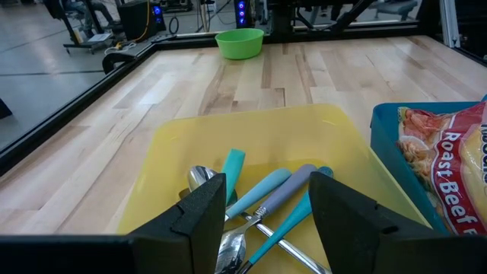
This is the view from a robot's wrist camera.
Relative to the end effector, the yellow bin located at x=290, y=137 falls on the right.
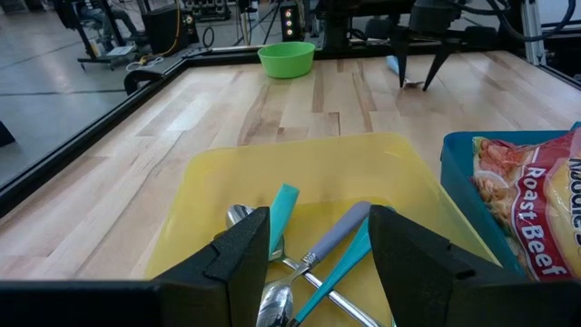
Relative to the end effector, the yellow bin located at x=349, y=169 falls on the right.
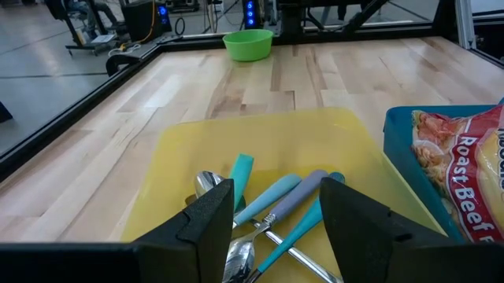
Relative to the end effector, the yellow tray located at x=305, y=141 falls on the right.
